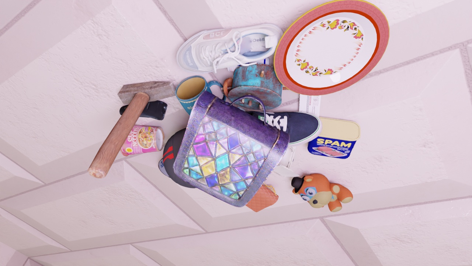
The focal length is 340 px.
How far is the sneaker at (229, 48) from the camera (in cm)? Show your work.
Edges: (176, 54), (277, 43)
Actual span across the line of sight ≈ 21.0 cm
Span in the image = √((277 − 176)² + (54 − 43)²) = 102 px
Depth = focal length × actual span ÷ span in the image = 340 × 21.0 ÷ 102 = 70.0 cm
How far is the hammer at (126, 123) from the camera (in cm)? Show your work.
Edges: (170, 82), (91, 175)
Actual span across the line of sight ≈ 28.8 cm
Span in the image = √((170 − 91)² + (175 − 82)²) = 122 px
Depth = focal length × actual span ÷ span in the image = 340 × 28.8 ÷ 122 = 80.3 cm
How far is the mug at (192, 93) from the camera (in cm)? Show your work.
Edges: (183, 108), (217, 81)
Actual span across the line of sight ≈ 10.9 cm
Span in the image = √((217 − 183)² + (108 − 81)²) = 43 px
Depth = focal length × actual span ÷ span in the image = 340 × 10.9 ÷ 43 = 86.2 cm
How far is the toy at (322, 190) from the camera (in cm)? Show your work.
Edges: (292, 179), (342, 207)
Actual span across the line of sight ≈ 17.0 cm
Span in the image = √((342 − 292)² + (207 − 179)²) = 57 px
Depth = focal length × actual span ÷ span in the image = 340 × 17.0 ÷ 57 = 101.4 cm
